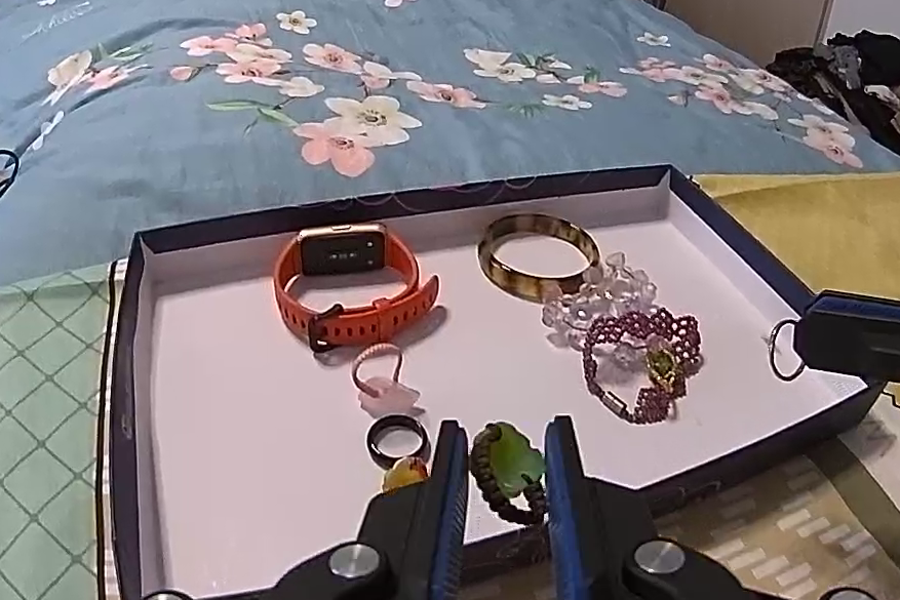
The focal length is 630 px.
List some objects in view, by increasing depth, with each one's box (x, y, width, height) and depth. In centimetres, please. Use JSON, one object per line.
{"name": "green beaded ring", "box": [469, 423, 78, 104], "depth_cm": 12.7}
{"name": "pink hair tie", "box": [351, 344, 69, 73], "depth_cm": 23.3}
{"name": "dark red beaded bracelet", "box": [583, 308, 118, 117], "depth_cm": 27.2}
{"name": "orange smartwatch", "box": [273, 224, 166, 130], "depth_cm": 29.2}
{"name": "brown bangle", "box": [477, 213, 123, 91], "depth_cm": 29.9}

